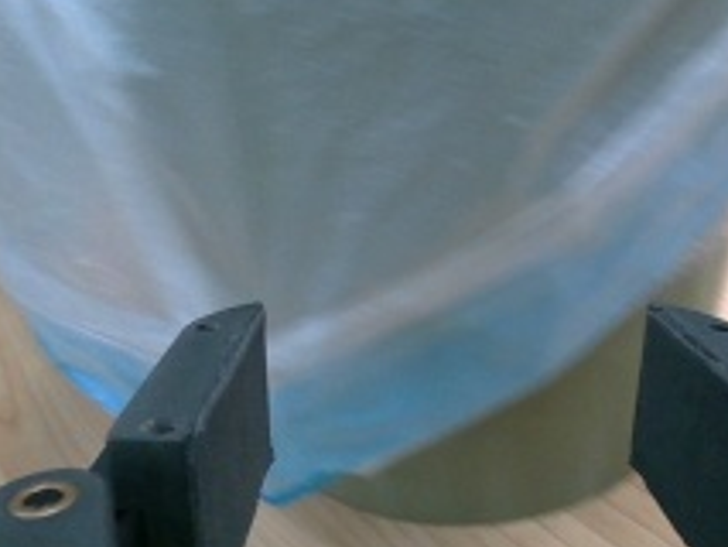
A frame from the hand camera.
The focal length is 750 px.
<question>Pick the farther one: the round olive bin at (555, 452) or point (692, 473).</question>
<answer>The round olive bin at (555, 452).</answer>
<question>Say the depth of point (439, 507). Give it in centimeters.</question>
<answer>Approximately 21.3 cm.</answer>
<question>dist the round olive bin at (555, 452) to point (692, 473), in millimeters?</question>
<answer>Approximately 117 mm.</answer>
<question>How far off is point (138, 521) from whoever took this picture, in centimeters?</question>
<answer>Approximately 7.1 cm.</answer>
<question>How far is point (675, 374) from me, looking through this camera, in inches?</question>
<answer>Approximately 3.6 in.</answer>
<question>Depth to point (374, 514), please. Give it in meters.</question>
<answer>Approximately 0.224 m.</answer>
